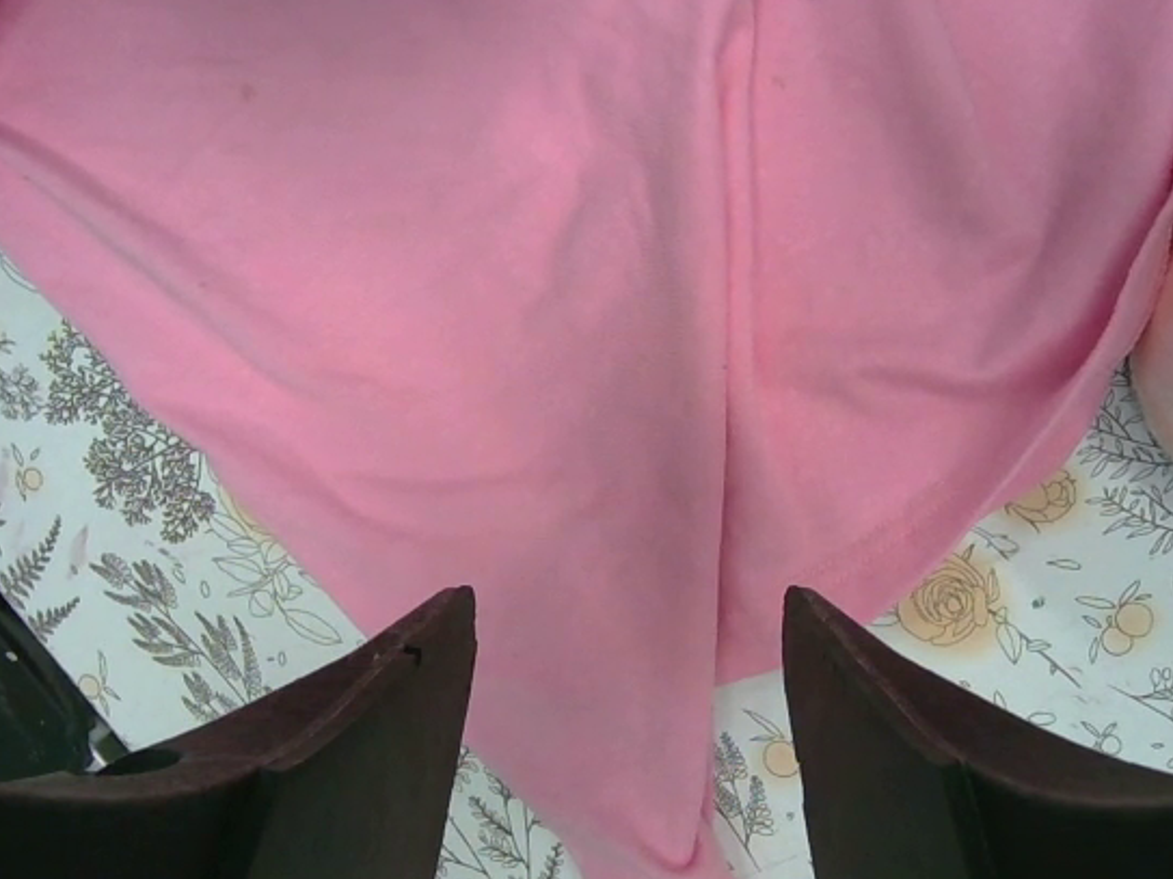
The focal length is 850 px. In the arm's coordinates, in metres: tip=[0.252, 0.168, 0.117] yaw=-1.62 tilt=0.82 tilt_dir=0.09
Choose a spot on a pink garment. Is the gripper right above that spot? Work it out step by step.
Pink garment: at (629, 303)
Where the gripper would land: (676, 547)
Offset right in the picture ≈ -0.014 m
Offset up in the picture ≈ 0.068 m
Picture right, in the arm's axes = (cos(yaw), sin(yaw)) = (cos(-1.62), sin(-1.62)) = (-0.049, -0.999)
Picture up, in the arm's axes = (-sin(yaw), cos(yaw)) = (0.999, -0.049)
Move = offset right * picture right + offset up * picture up = -0.014 * (-0.049, -0.999) + 0.068 * (0.999, -0.049) = (0.069, 0.011) m
Target = tip + move = (0.252, 0.168) + (0.069, 0.011) = (0.321, 0.179) m
Length of the move = sqrt(0.069^2 + 0.011^2) = 0.070 m
Lined up (within 0.02 m)? 0.070 >= 0.02, so no
